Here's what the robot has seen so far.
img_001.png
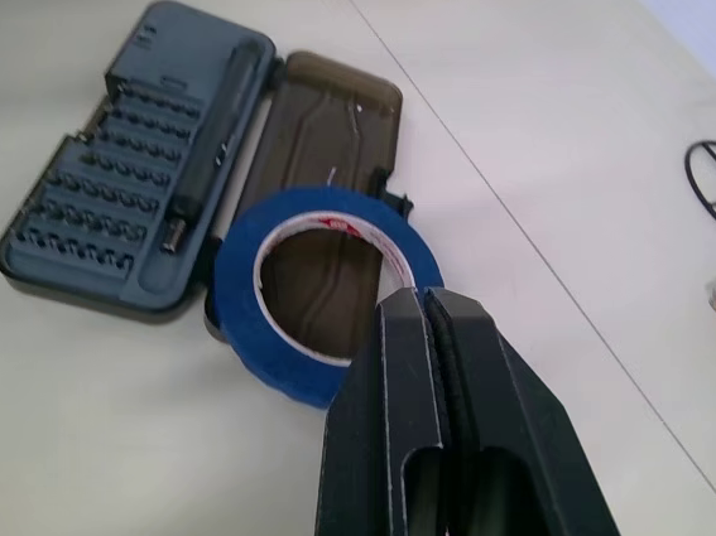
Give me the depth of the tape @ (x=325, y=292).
25.8 centimeters
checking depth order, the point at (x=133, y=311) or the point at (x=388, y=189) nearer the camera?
The point at (x=133, y=311)
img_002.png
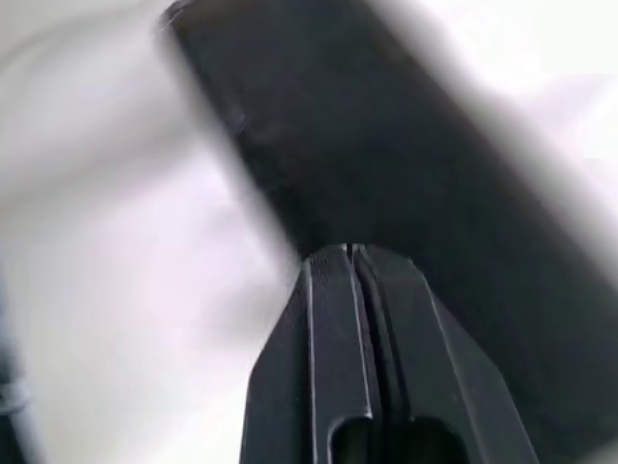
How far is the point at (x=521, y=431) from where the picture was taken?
6.0 centimeters
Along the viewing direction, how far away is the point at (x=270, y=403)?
6.1 centimeters
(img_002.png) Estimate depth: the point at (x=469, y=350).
6.7 centimeters
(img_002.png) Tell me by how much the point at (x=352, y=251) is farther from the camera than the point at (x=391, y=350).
2.1 centimeters
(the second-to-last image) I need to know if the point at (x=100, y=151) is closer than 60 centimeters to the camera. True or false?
True
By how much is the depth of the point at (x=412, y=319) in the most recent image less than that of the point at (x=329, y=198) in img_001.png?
18.9 centimeters
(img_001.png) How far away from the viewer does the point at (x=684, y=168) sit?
47.3 centimeters
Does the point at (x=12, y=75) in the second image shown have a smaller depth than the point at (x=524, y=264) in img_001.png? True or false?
True
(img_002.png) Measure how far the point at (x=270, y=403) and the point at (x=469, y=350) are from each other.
2.6 centimeters
